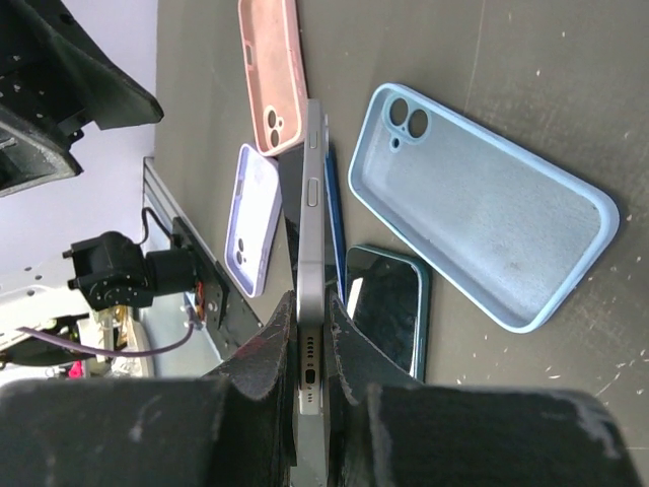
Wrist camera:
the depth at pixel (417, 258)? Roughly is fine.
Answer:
Pixel (417, 258) sits about 25 centimeters away.
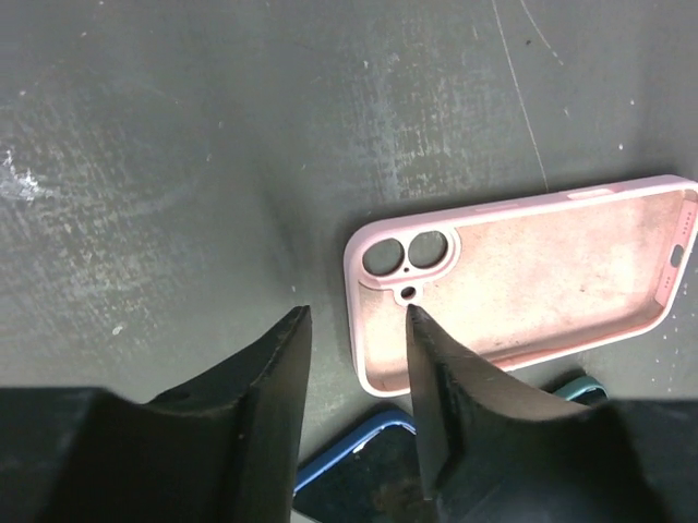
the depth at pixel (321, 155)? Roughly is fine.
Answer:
Pixel (321, 155) sits about 14 centimeters away.
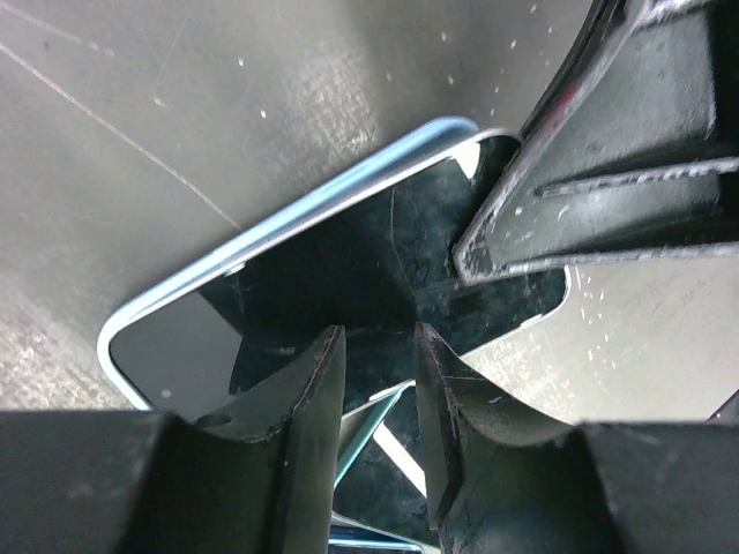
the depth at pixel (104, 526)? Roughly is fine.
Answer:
Pixel (104, 526) sits about 3 centimeters away.
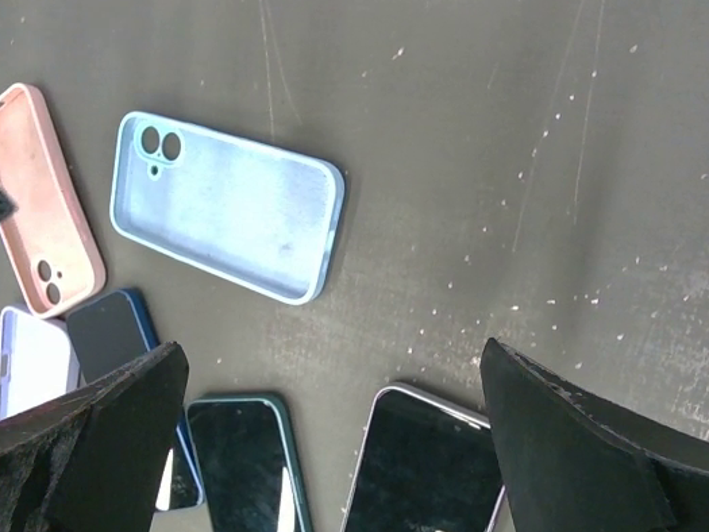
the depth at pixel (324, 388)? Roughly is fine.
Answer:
Pixel (324, 388) sits about 29 centimeters away.
